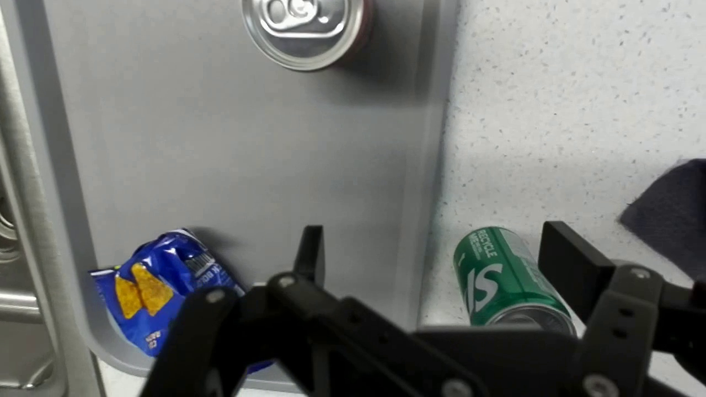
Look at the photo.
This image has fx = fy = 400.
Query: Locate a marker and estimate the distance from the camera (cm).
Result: No marker in view
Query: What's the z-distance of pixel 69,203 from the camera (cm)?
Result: 32.9 cm
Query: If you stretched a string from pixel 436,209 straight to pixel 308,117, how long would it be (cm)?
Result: 12.1 cm
